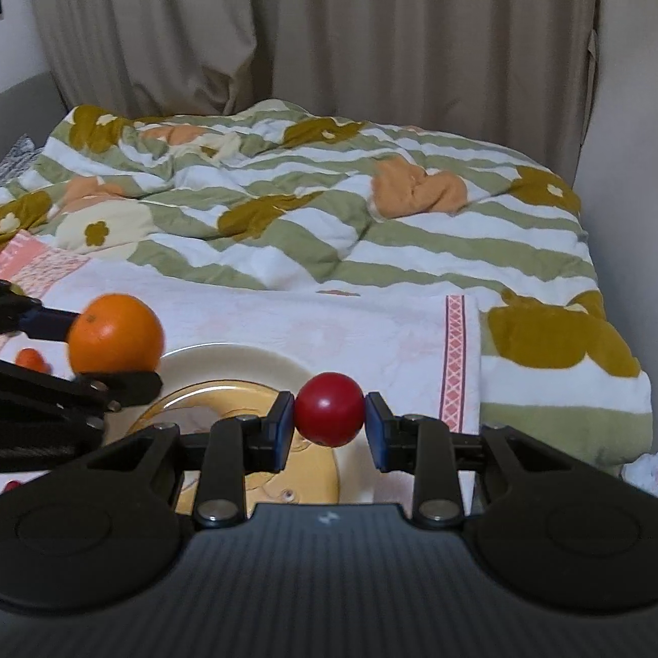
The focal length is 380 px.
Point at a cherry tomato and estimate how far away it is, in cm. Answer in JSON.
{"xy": [329, 405], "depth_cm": 13.8}
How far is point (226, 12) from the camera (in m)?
0.925
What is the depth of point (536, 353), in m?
0.413
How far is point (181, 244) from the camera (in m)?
0.723
